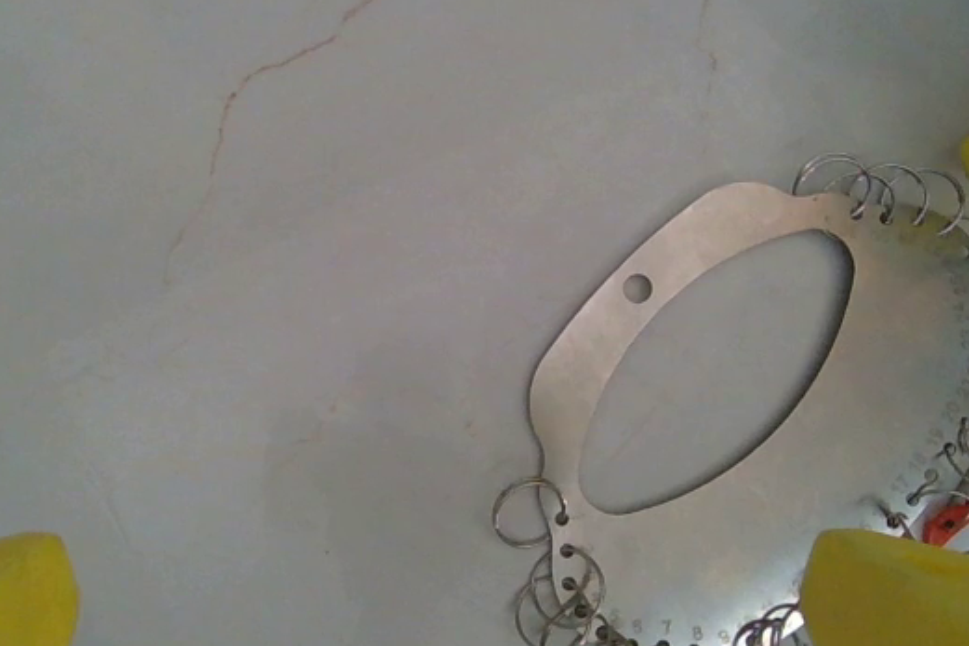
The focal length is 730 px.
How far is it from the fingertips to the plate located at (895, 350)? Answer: About 20.5 cm.
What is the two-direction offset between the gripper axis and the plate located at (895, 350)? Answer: Right: 14.8 cm; down: 4.5 cm.
